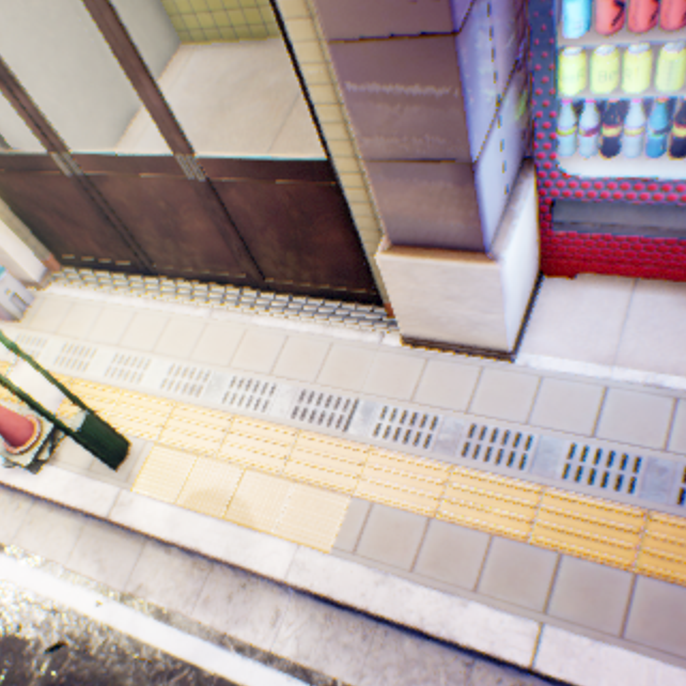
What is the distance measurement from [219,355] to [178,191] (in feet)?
3.79

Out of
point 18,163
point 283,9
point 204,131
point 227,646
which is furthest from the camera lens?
point 204,131

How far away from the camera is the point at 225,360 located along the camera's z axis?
484 cm

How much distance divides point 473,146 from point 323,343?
1.94 metres

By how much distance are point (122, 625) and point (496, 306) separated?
2994mm

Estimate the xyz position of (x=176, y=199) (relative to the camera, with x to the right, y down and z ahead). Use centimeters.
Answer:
(-109, -89, 448)

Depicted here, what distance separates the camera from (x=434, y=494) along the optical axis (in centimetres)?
383

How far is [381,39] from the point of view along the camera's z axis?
9.19 feet

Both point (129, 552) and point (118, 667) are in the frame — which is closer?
point (118, 667)

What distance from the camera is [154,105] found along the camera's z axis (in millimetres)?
3804

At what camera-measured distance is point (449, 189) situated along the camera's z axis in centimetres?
330

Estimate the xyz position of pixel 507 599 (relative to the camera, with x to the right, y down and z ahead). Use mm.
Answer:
(828, 1315, 3411)

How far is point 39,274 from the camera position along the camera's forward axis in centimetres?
579

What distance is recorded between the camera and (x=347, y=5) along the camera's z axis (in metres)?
2.72

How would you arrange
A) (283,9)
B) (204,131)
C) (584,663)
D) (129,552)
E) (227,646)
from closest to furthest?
1. (283,9)
2. (584,663)
3. (227,646)
4. (129,552)
5. (204,131)

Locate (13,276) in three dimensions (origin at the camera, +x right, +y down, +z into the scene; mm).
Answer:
(-2885, -556, 5868)

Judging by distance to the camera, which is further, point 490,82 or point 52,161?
point 52,161

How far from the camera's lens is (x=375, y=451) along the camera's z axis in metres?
4.08

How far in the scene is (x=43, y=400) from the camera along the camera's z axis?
12.8 feet

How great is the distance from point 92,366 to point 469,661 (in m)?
3.45

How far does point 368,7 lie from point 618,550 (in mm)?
2681

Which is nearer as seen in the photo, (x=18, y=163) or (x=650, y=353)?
(x=650, y=353)

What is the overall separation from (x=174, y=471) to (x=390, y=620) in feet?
5.72
